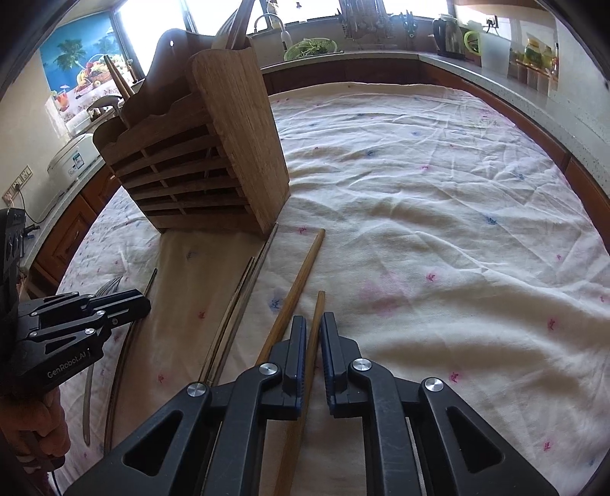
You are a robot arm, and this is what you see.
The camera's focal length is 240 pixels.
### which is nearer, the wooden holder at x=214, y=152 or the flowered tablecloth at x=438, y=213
the wooden holder

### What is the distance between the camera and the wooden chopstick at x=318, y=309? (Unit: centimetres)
approx. 13.0 centimetres

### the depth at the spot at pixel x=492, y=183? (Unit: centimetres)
approx. 16.1 centimetres

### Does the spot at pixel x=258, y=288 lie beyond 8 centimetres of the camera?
yes

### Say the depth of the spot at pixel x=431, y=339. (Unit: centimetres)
approx. 10.6 centimetres

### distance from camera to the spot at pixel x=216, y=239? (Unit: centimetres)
approx. 18.5 centimetres

